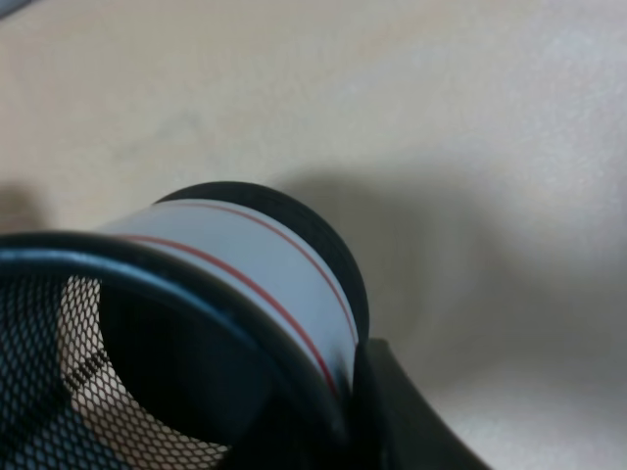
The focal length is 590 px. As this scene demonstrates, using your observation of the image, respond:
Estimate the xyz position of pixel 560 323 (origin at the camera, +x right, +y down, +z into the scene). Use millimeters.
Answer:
(85, 32, 207)

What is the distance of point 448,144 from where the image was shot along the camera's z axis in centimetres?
21.9

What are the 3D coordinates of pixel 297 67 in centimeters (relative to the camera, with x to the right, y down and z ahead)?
(-0.6, -6.2, 22.5)

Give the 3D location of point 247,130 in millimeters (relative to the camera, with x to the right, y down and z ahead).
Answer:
(-24, -37, 220)

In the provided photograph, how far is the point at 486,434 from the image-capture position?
20.1 centimetres

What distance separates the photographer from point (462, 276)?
21.0 centimetres

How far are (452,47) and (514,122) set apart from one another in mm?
37

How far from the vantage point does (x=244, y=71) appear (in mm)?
224

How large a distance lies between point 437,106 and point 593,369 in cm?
10.7

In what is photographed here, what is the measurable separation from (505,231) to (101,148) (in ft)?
0.490

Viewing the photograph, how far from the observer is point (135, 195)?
21.7 centimetres

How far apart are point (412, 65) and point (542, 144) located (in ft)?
0.182

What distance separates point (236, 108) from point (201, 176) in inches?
1.14

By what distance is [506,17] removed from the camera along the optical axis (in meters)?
0.225

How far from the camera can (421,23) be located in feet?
0.747

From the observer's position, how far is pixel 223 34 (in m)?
0.227

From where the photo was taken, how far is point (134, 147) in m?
0.220

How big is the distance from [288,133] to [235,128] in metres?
0.020
